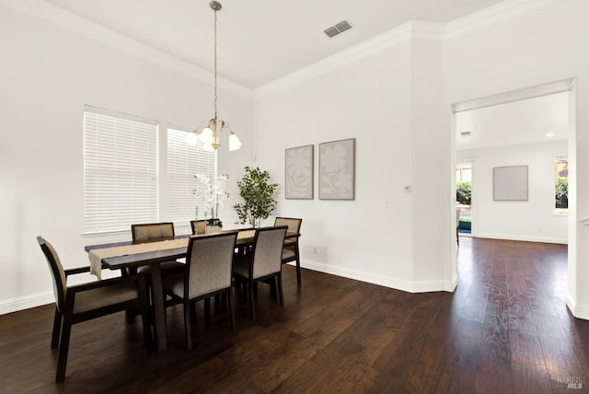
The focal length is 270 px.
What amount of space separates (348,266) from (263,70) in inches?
141

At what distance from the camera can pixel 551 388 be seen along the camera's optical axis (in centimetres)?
174

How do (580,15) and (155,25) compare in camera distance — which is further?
(155,25)

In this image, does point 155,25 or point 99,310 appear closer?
point 99,310

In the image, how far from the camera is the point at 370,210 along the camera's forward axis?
3.92m

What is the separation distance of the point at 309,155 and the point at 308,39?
5.61 ft

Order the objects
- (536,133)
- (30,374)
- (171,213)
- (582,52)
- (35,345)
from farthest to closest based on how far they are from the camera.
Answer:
(536,133)
(171,213)
(582,52)
(35,345)
(30,374)

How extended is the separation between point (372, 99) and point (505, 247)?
5732mm

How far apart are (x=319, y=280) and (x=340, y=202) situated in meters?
1.22

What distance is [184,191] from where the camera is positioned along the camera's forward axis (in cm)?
445

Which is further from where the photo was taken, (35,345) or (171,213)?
(171,213)

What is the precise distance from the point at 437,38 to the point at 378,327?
11.7 ft

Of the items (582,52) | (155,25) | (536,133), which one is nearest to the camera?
(582,52)

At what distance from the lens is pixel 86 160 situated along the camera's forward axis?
137 inches

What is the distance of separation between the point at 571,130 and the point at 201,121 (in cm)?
491

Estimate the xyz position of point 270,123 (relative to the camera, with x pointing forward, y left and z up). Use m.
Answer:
(5.28, 0.48, 1.43)

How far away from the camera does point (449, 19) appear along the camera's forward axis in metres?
3.35

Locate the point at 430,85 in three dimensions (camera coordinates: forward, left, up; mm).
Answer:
(3500, -1755, 1446)

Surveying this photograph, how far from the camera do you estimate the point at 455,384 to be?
5.88 ft

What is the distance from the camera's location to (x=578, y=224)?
2715mm

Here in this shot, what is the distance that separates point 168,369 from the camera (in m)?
1.93

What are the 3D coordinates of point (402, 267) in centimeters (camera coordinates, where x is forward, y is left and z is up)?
(360, -144, -94)

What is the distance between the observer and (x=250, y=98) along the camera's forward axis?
551 centimetres
